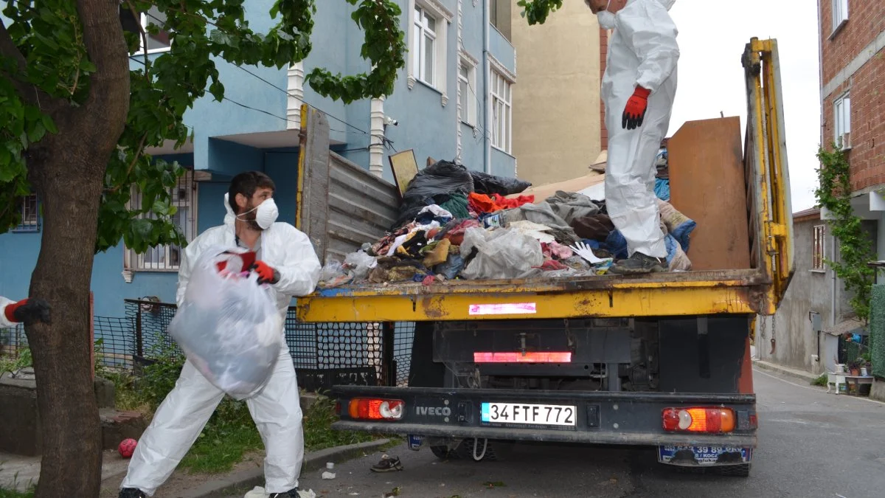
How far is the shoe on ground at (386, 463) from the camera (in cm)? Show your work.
Edges: (370, 468), (402, 465)
Real size ≈ 22.4 cm
Size in pixels = √((402 - 370)² + (468 - 465)²) = 32 px
Focal length ≈ 810 px
Distance from the camera = focal length × real size / size in pixels = 810 × 22.4 / 32 = 567.0 cm
